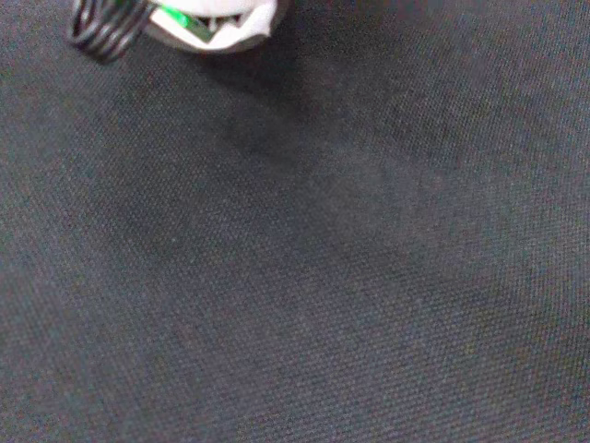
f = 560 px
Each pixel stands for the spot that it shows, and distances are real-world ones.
Measure point [118, 99] to point [477, 380], straight line.
8.1 centimetres

Estimate depth: point [63, 198].
9.6 centimetres

Depth to point [477, 380], please.
9.0 centimetres

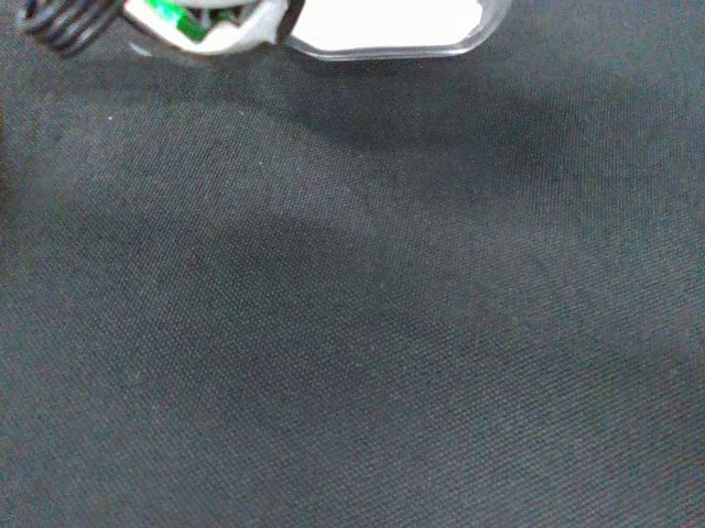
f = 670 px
Measure point [235, 470] to point [541, 362], straight line.
5.5 centimetres

Estimate depth: point [128, 70].
15.3 centimetres

Depth to point [301, 220], please.
13.3 centimetres

